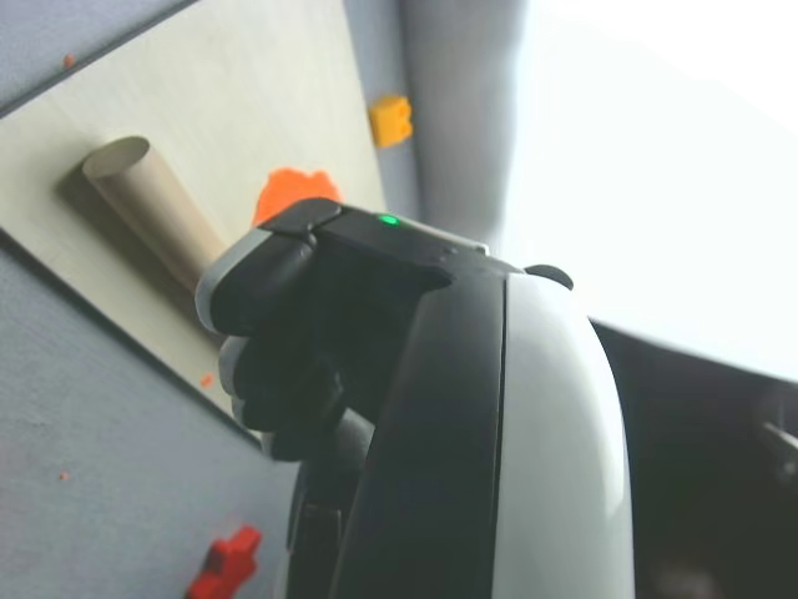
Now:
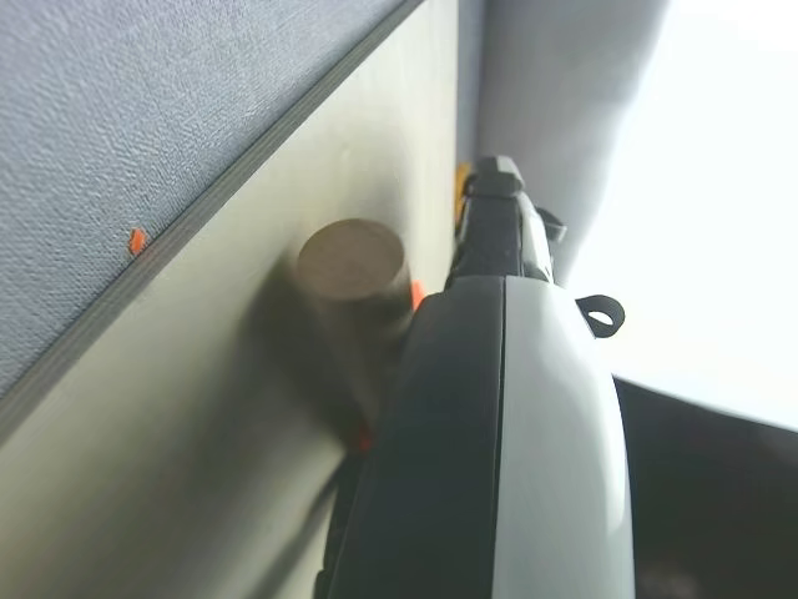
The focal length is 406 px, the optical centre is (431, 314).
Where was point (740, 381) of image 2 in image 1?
[675, 328]
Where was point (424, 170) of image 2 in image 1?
[321, 96]
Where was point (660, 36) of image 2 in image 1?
out of view
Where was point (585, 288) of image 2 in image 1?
[523, 231]
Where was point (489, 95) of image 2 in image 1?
[415, 53]
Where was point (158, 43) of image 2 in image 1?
out of view
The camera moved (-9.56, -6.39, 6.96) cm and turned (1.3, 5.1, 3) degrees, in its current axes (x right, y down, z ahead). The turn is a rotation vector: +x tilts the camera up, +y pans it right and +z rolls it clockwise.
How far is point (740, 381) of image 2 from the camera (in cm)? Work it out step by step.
In image 1: (675, 328)
Lens distortion: too large to triangulate
Depth by eye ≈ 46.1 cm
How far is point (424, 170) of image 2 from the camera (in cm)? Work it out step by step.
In image 1: (321, 96)
Lens distortion: small
With the camera's turn undone = (321, 96) rotated by (-1.3, -5.1, -3) degrees = (271, 109)
Parallax in x = 271 - 424 = -153 px
Pixels from centre = 271 - 431 = -160 px
Depth = (focal length * move right - pixels from centre * move ahead) / parallax = (406 * (-9.56) - (-160) * 6.96) / (-153) = (-3881.36 - (-1113.6)) / (-153) = -2767.76 / (-153) = 18.1 cm
